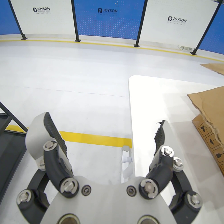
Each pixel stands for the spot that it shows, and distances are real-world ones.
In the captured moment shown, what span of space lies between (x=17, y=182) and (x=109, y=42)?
2.85 meters

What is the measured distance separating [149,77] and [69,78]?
1.35 m

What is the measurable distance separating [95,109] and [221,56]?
346.0cm

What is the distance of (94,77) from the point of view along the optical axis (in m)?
1.61

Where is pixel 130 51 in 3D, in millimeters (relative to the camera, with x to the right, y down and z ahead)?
(400, -1266, 2275)

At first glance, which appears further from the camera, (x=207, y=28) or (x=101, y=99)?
(x=207, y=28)

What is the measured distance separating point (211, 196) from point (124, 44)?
2.86 metres

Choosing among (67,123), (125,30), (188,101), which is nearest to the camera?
(188,101)

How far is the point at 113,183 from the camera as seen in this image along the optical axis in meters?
0.80

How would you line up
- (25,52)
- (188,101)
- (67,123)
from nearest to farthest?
1. (188,101)
2. (67,123)
3. (25,52)

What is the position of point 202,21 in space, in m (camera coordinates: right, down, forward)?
(1.852, -1.849, 2.076)

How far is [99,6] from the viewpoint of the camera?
6.630 ft

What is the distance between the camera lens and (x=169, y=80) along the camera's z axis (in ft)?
1.61

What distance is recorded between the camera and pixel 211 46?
239.6 cm

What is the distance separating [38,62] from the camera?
5.721ft

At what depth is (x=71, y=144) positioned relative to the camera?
0.95 m

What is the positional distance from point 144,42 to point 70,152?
2699 mm

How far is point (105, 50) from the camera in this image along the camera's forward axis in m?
2.22

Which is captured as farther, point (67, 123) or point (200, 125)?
point (67, 123)

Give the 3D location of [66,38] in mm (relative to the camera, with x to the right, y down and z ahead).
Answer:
(-1049, -1720, 2445)

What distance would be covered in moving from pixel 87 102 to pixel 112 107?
0.30 metres

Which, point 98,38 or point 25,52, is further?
point 98,38

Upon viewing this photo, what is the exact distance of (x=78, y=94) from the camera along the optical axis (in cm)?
135.9
